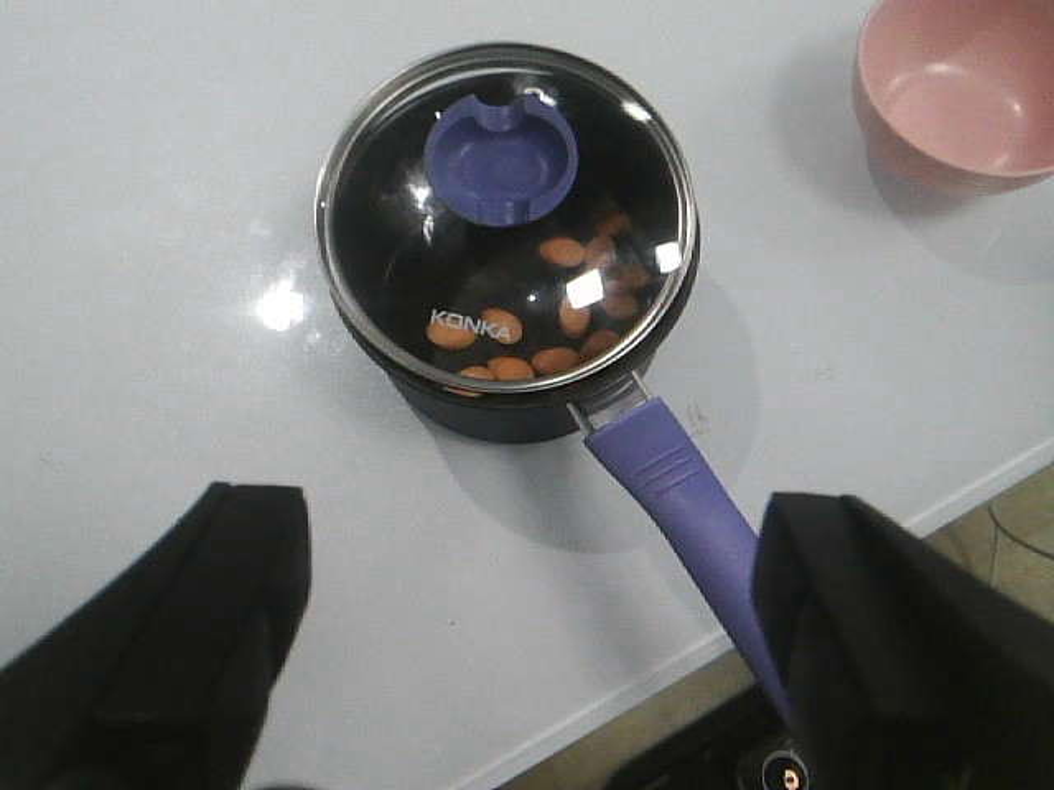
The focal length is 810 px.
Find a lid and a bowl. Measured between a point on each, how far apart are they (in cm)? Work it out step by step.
Lid: pixel (506, 209), depth ≈ 31.9 cm
Bowl: pixel (952, 74), depth ≈ 47.9 cm
Offset across the image ≈ 28.0 cm
Depth offset = 47.9 - 31.9 = 16.0 cm
Straight-line distance = √(offset across the image² + depth offset²) = √(28.0² + 16.0²) = 32.2 cm
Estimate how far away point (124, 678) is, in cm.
7.3
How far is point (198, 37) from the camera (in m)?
0.524
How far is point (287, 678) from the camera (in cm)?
38.6
